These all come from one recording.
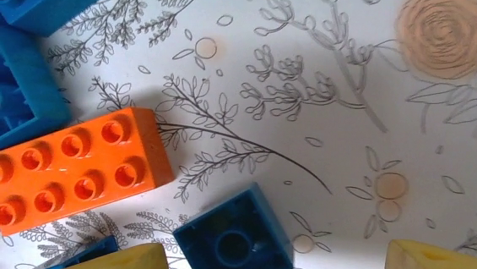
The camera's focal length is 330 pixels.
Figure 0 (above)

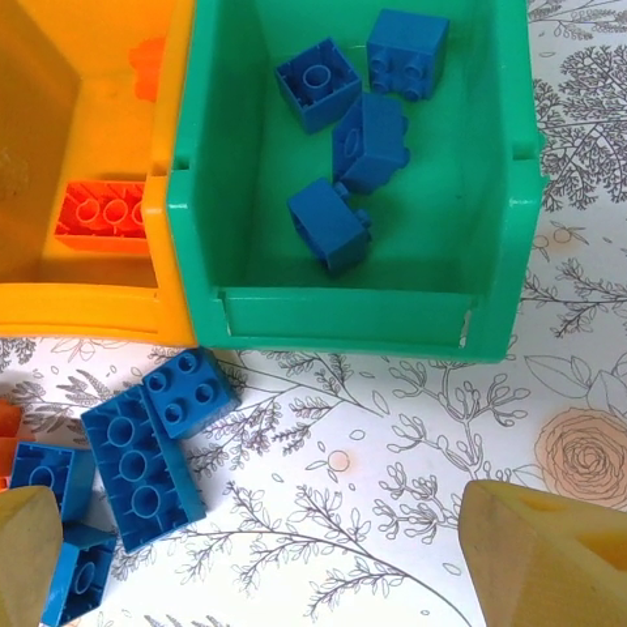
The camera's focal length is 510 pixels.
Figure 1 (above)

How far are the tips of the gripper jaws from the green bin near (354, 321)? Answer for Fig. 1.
approximately 0.111 meters
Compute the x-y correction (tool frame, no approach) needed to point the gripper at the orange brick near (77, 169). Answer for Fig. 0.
0.072 meters left / 0.008 meters up
